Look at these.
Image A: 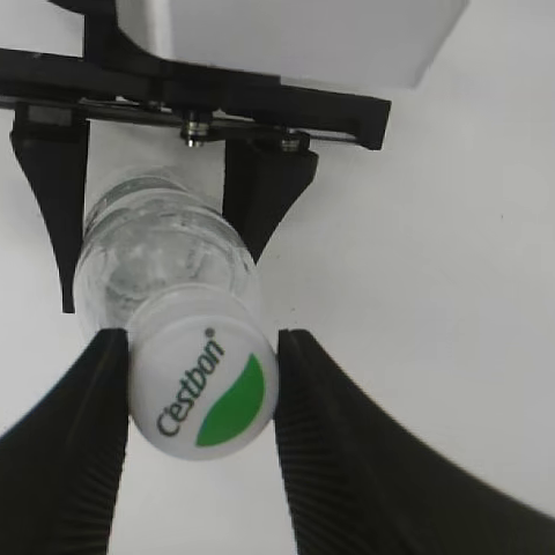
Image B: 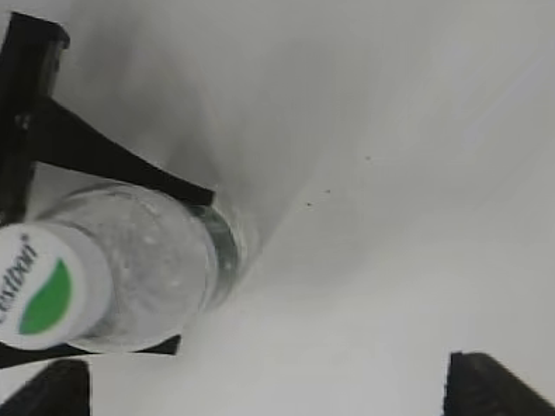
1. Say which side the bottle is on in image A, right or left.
left
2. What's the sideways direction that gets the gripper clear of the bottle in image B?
right
